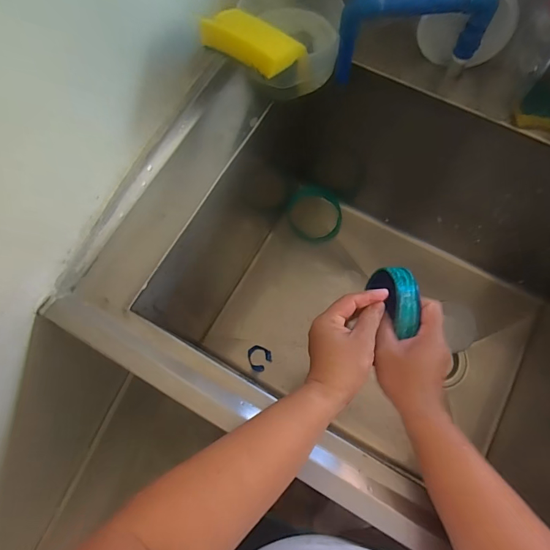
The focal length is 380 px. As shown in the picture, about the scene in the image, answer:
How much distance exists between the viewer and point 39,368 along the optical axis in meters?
0.486

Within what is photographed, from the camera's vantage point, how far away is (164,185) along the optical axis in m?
0.493

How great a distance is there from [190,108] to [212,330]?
460mm

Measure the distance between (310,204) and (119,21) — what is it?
1.843 feet

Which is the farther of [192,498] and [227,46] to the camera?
[227,46]

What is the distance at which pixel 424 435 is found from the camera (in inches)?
14.23

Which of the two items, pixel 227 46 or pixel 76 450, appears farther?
pixel 76 450

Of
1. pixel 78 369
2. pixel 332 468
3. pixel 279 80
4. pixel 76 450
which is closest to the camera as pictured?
pixel 332 468

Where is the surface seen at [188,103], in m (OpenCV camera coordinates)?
(-0.118, -0.234, 0.519)

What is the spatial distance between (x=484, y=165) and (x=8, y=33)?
894 millimetres

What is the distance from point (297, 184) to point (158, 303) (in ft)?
1.711

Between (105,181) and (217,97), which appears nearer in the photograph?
(105,181)

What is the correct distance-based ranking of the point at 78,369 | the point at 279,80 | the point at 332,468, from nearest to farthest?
the point at 332,468
the point at 279,80
the point at 78,369

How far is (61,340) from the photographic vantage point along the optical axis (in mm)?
509

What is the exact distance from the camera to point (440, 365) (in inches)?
15.04

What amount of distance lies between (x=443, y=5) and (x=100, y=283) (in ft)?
1.682

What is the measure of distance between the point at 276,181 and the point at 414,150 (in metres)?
0.360

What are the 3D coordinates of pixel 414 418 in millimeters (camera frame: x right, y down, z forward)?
(136, 140, 370)

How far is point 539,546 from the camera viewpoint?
28.9 centimetres

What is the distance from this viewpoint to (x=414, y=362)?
0.380m

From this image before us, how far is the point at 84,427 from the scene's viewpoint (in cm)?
68.4

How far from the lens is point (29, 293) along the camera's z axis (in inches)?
16.25

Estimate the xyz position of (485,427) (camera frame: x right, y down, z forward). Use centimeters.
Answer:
(42.1, 30.4, 75.9)
